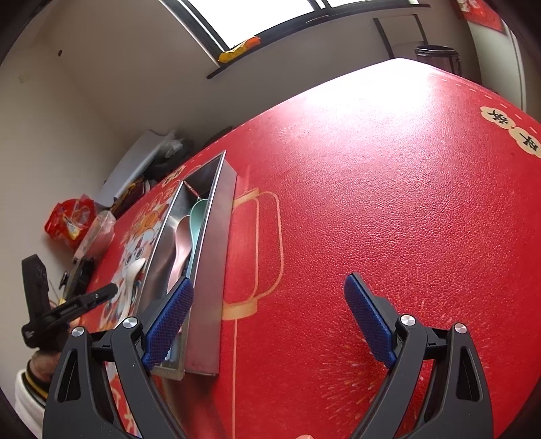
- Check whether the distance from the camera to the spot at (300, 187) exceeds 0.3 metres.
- No
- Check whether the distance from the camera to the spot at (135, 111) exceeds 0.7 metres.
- Yes
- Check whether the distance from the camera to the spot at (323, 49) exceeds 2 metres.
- No
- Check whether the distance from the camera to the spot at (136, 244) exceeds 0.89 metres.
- No
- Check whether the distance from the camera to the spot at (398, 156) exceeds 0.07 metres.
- Yes
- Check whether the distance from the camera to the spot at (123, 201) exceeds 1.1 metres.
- No
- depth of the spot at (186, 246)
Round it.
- 0.24 metres
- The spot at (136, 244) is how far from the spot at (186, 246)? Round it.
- 0.25 metres
